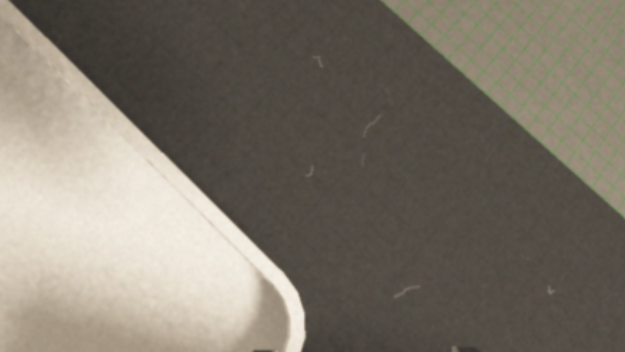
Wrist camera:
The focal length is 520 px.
- How far is the spot at (x=223, y=62) from the spot at (x=445, y=316)? Report lengths in centimetres. Return JSON.
- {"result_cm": 11.9}
- How far off is the spot at (x=445, y=316) from whoever took this picture? Report lengths in centimetres. Return JSON.
- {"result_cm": 17.8}
- What's the distance between the spot at (x=256, y=156) and the spot at (x=14, y=351)? Report lengths in centimetres. Return JSON.
- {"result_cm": 9.1}
- How far is the spot at (x=206, y=286) from the spot at (x=482, y=276)? Report lengths in centimetres. Return JSON.
- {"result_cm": 9.7}
- What's the camera's distance to the spot at (x=14, y=351)? Report lengths in centimetres. Return JSON.
- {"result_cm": 15.6}
- The spot at (x=270, y=273) or the spot at (x=223, y=62): which one is farther away from the camera? Return JSON.
- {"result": "spot at (x=223, y=62)"}
- What's the z-distance of the spot at (x=256, y=156) from the camera? Report lengths in centimetres. Return JSON.
- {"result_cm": 18.4}
- At what distance from the camera does the spot at (x=206, y=286) appear? Report lengths in centimetres. Return JSON.
- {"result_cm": 16.7}
